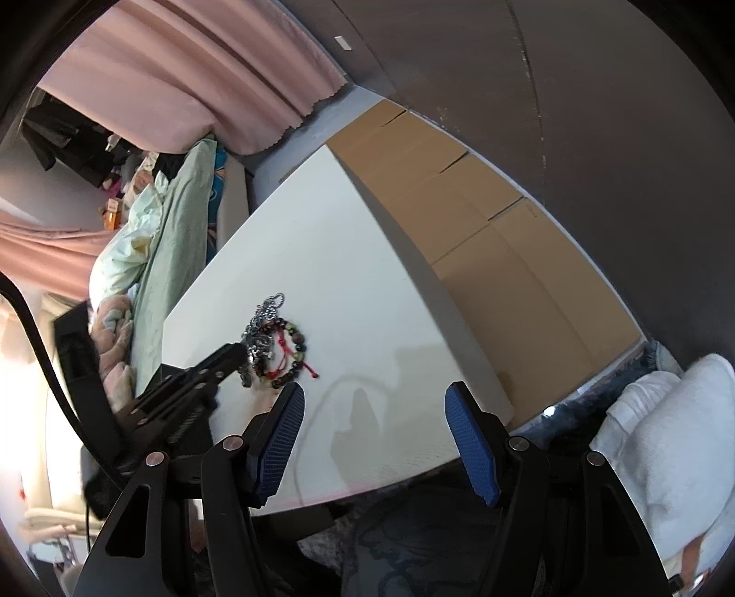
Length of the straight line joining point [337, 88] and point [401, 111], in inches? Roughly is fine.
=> about 23 in
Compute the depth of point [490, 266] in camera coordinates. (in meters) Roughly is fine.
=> about 0.60 m
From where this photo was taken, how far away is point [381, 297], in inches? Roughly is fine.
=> about 8 in
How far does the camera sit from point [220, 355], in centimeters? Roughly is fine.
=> about 20 cm
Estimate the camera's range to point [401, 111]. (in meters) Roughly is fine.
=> about 0.96 m
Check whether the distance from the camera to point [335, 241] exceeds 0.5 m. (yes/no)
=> no
